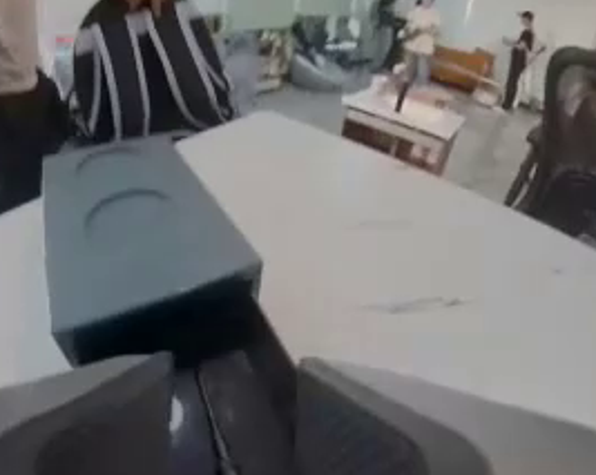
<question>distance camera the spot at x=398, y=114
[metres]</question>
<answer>1.754 m</answer>
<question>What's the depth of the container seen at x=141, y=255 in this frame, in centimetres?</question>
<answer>24.8 cm</answer>
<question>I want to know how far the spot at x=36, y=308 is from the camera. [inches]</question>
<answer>10.7 in</answer>
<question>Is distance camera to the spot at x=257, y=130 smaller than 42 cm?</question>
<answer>No</answer>
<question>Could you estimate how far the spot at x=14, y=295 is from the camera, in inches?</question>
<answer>10.8 in</answer>
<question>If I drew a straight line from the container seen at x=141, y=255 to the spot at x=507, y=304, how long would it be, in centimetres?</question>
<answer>38.7 cm</answer>
